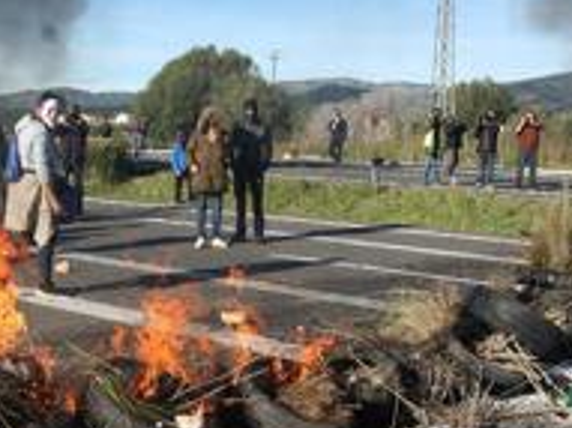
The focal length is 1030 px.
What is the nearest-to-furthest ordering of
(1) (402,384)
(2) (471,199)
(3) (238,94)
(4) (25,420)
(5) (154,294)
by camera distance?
(4) (25,420) → (1) (402,384) → (5) (154,294) → (2) (471,199) → (3) (238,94)

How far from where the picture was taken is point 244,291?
33.9 ft

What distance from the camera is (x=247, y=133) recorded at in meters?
13.5

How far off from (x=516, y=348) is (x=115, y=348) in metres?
2.71

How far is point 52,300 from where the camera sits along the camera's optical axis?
950 centimetres

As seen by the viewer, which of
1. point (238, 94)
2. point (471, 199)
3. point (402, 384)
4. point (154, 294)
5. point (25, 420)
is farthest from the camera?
point (238, 94)

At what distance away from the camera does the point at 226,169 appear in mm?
13195

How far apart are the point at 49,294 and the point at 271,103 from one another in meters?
48.4

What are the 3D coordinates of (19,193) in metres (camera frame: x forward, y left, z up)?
(9.30, 2.48, 0.20)

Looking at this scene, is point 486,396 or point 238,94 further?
point 238,94

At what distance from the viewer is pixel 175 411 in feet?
16.8

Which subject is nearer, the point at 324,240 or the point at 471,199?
the point at 324,240

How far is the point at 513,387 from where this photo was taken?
671 cm

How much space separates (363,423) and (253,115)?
798 cm

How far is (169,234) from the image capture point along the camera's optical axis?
15.1 metres

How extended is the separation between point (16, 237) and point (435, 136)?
18502 millimetres

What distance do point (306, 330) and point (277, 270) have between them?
3618mm

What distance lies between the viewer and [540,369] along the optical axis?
697 centimetres

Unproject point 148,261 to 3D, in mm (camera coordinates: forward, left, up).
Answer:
(12272, 1679, -579)

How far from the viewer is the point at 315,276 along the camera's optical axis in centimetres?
1161

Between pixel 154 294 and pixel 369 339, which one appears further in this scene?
pixel 154 294

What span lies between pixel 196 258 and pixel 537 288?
194 inches

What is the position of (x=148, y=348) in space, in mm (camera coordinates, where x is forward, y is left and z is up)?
(5562, 761, -738)
